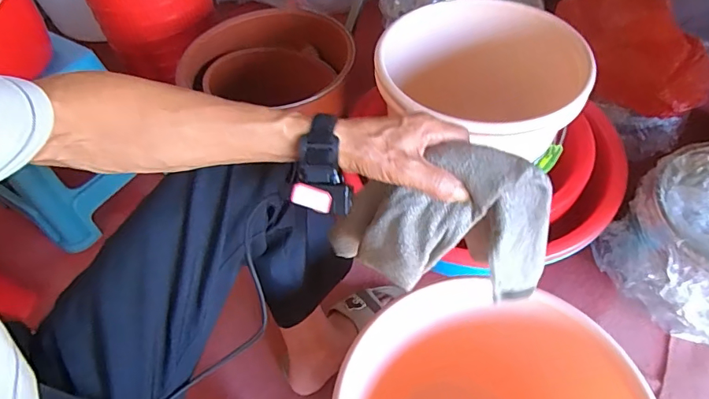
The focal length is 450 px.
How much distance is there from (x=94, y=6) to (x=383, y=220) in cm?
92.3

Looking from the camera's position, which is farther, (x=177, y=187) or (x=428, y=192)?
(x=177, y=187)

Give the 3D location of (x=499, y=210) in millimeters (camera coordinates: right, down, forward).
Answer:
(138, 10, 435)

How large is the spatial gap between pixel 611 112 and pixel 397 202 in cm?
73.7

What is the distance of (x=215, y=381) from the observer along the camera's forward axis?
809mm

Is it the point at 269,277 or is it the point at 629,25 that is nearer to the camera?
the point at 269,277

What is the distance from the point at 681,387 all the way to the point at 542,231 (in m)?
0.526

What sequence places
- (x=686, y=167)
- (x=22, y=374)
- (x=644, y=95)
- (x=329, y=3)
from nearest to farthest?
(x=22, y=374), (x=686, y=167), (x=644, y=95), (x=329, y=3)

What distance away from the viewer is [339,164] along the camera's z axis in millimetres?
418

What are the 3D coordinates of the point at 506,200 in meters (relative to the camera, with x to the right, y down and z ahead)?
(0.143, 0.001, 0.427)

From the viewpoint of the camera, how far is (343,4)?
1429 mm

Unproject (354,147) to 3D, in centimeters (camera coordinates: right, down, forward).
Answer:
(0.0, -4.7, 40.6)

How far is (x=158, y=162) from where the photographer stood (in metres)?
0.401

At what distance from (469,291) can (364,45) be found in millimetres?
1129

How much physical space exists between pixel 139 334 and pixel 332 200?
24.1cm

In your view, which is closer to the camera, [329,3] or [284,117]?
[284,117]

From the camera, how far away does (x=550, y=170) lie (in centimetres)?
78.6

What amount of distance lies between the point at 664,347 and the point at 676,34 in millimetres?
604

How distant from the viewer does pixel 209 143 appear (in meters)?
0.400

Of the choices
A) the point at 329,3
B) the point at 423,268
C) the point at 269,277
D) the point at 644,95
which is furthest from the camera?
the point at 329,3

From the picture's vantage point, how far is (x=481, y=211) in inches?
16.89

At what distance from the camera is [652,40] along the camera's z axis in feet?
3.050

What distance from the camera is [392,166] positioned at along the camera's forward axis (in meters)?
0.409
